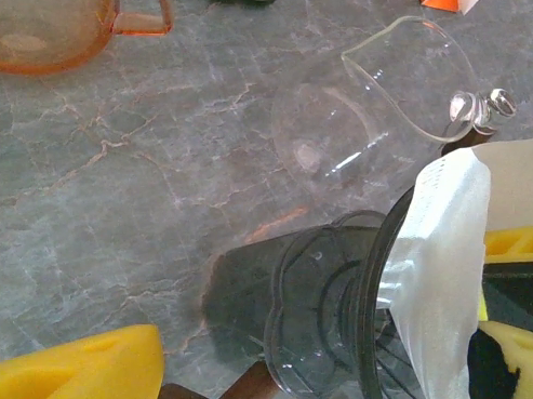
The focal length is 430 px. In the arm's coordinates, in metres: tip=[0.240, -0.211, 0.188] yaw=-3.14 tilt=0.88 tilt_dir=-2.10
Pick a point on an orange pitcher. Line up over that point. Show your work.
Orange pitcher: at (44, 13)
Where the gripper would land: (154, 323)
Offset right in the picture ≈ -0.079 m
Offset up in the picture ≈ 0.176 m
Picture right, in the arm's axes = (cos(yaw), sin(yaw)) = (cos(-3.14), sin(-3.14)) = (-1.000, -0.002)
Picture up, in the arm's axes = (-sin(yaw), cos(yaw)) = (0.002, -1.000)
Move = offset right × picture right + offset up × picture up = -0.079 × (-1.000, -0.002) + 0.176 × (0.002, -1.000) = (0.079, -0.176) m
Goal = tip + move = (0.240, -0.211) + (0.079, -0.176) = (0.319, -0.387) m
Length of the move = √(0.079² + (-0.176)²) = 0.193 m
Lined up to begin with (within 0.02 m)? 0.193 ≥ 0.02, so no
